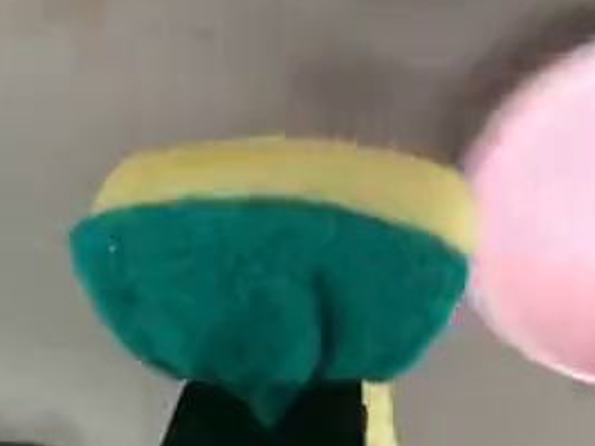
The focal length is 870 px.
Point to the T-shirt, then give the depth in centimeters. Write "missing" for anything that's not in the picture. missing
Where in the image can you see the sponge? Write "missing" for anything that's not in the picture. (270, 274)
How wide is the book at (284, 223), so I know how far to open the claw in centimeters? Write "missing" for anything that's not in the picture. missing
